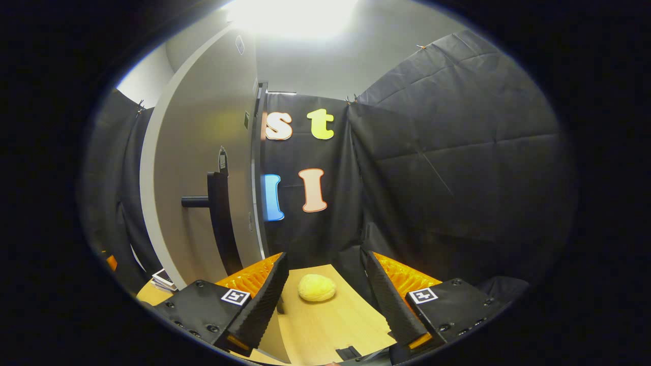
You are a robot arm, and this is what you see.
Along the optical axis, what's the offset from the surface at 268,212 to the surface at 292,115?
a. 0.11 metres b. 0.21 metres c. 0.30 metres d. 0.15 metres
b.
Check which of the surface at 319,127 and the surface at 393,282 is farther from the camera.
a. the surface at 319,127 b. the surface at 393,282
a.
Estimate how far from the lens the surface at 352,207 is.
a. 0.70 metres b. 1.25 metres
b.
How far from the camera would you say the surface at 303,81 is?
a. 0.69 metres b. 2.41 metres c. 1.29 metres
c.
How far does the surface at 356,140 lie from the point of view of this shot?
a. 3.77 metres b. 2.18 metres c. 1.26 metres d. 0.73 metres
c.
